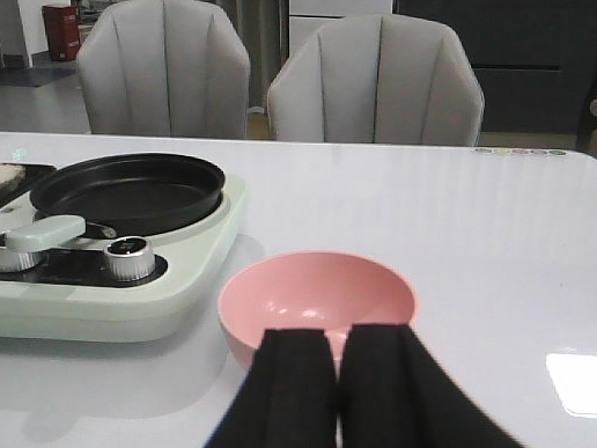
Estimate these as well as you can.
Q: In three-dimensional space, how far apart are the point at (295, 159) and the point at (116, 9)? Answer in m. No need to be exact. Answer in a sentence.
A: The estimated distance from the point at (116, 9) to the point at (295, 159) is 1.13 m.
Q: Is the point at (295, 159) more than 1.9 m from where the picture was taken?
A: no
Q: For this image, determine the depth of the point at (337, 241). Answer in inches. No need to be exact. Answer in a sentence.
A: The estimated depth of the point at (337, 241) from the camera is 23 in.
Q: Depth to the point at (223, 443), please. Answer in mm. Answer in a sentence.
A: The camera is separated from the point at (223, 443) by 78 mm.
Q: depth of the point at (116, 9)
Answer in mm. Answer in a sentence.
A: The estimated depth of the point at (116, 9) from the camera is 1680 mm.
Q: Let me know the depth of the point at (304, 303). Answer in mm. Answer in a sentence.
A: Relative to the camera, the point at (304, 303) sits at a depth of 426 mm.
